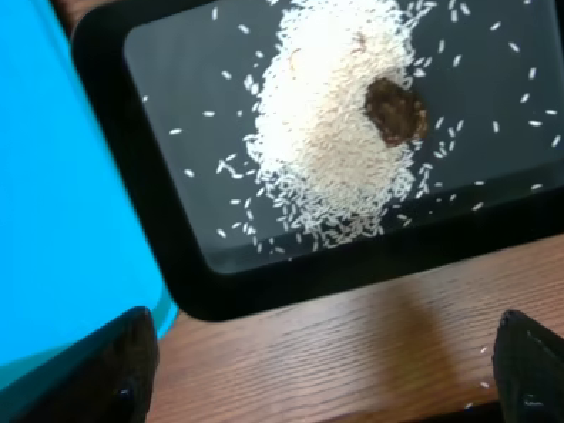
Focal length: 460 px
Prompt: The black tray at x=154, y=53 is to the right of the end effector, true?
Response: no

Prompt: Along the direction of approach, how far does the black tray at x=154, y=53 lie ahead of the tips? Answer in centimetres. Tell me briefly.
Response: Something like 20.0 cm.

